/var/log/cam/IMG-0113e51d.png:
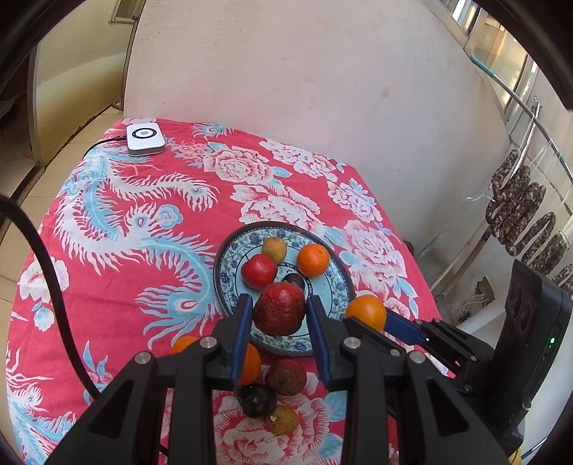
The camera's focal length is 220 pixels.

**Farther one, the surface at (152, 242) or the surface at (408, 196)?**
the surface at (408, 196)

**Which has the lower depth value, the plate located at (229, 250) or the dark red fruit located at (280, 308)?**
the dark red fruit

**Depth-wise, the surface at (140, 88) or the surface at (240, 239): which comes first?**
the surface at (240, 239)

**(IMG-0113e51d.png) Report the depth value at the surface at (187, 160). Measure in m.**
0.285 m

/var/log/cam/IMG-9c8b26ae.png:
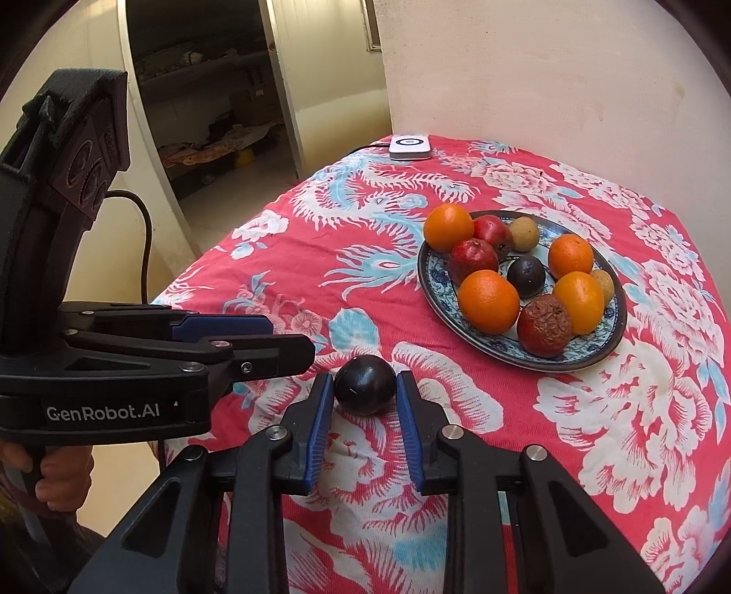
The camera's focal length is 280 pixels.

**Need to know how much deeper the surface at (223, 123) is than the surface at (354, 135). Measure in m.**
0.882 m

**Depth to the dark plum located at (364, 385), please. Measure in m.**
0.114 m

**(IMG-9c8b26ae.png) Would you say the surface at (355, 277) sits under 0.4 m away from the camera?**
yes

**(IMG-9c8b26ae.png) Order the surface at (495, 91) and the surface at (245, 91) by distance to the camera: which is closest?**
the surface at (495, 91)

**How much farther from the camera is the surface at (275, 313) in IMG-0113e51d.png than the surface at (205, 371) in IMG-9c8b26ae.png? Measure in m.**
0.050 m

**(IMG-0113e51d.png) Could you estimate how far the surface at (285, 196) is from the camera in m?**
0.319 m

